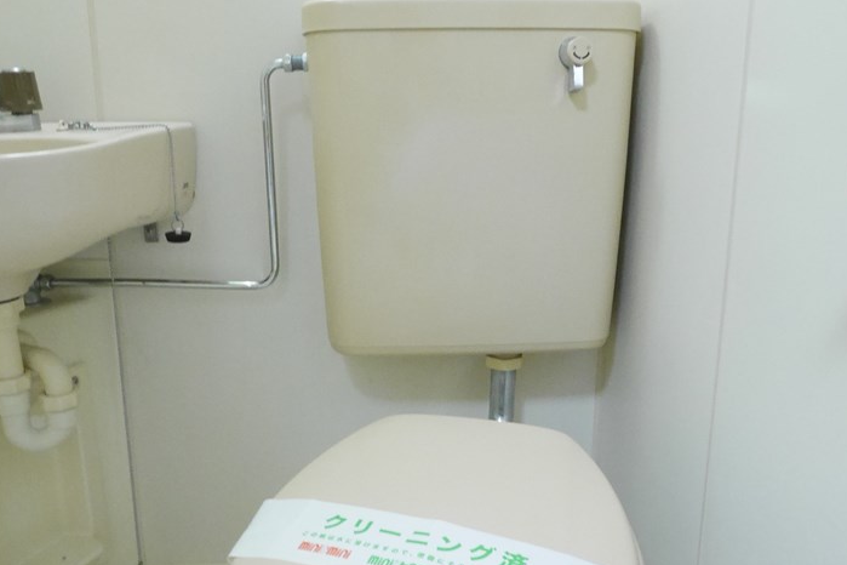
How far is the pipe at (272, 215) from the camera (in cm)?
86.7
